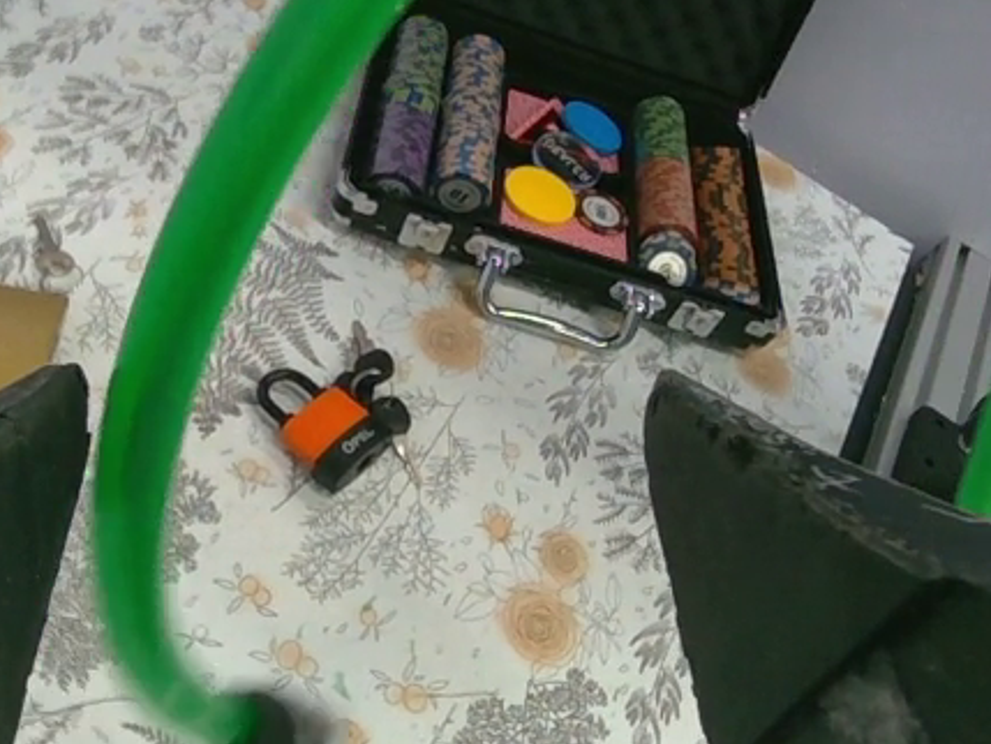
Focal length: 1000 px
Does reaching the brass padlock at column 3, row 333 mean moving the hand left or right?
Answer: The brass padlock at column 3, row 333? left.
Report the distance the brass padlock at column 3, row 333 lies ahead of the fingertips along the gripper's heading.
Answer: 0.210m ahead.
